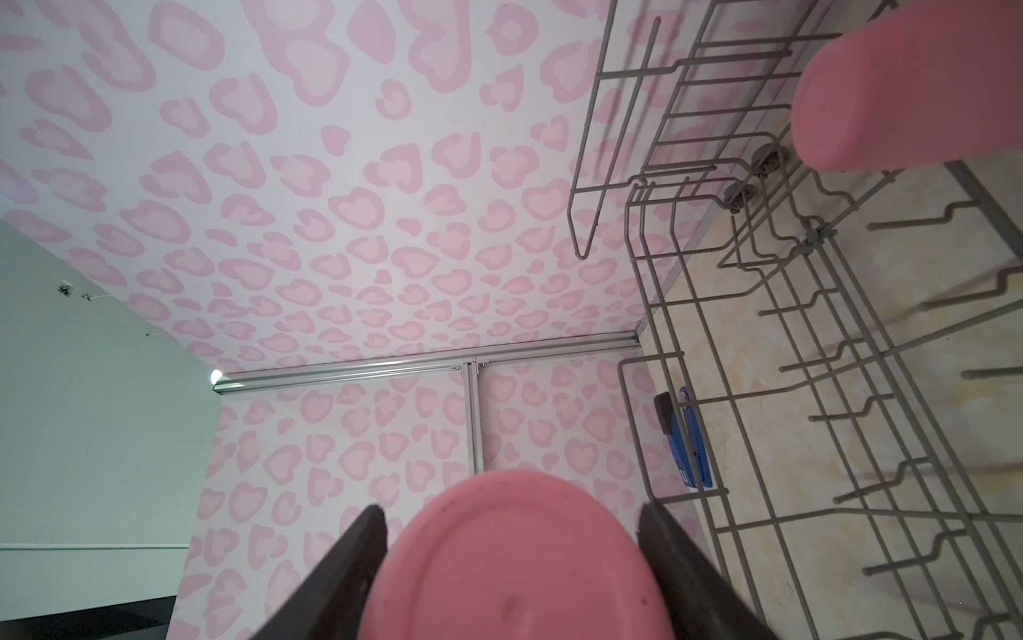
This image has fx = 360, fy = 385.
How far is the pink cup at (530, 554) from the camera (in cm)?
7.7
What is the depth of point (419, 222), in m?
0.524
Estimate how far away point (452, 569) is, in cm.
7.3
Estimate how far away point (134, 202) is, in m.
0.450
